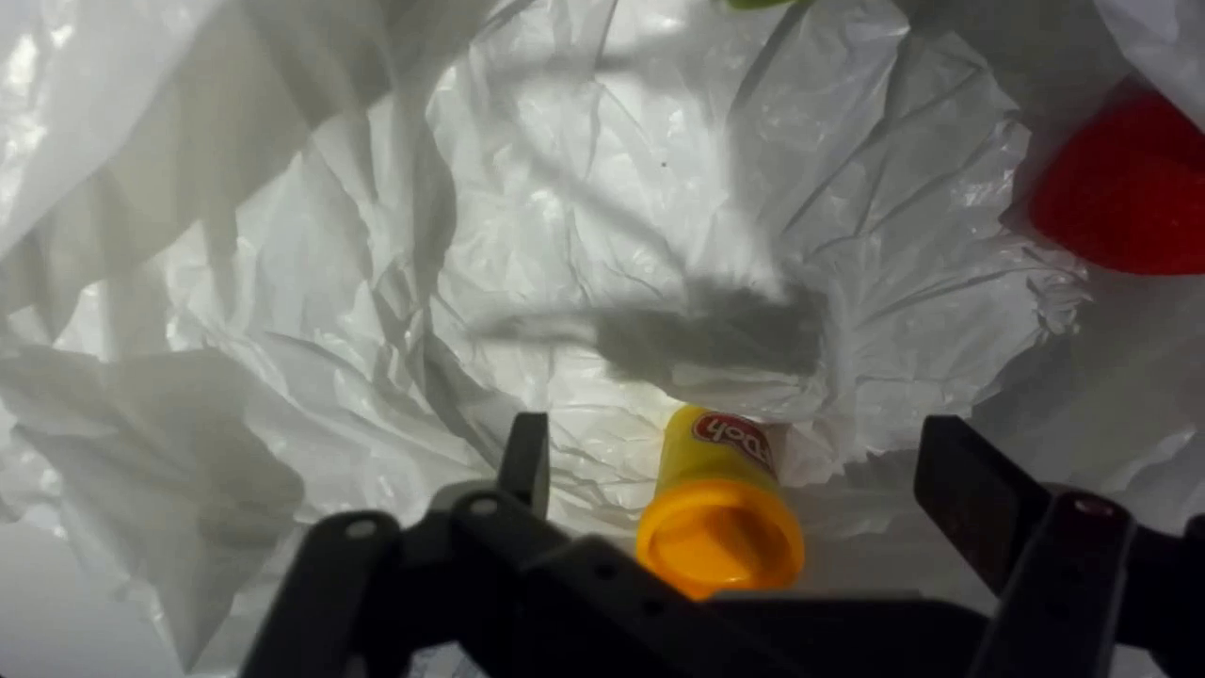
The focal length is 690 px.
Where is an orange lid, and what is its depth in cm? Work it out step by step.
Position in the image: (717, 538)
Endpoints: (636, 548), (798, 525)
Apparent span = √((798 − 636)² + (548 − 525)²) = 164 px
Physical span ≈ 5.0 cm
Distance from the camera = focal length × physical span ÷ apparent span = 690 × 5.0 ÷ 164 = 21.0 cm
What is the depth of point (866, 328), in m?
0.222
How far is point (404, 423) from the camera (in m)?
0.219
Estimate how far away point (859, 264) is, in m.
0.211
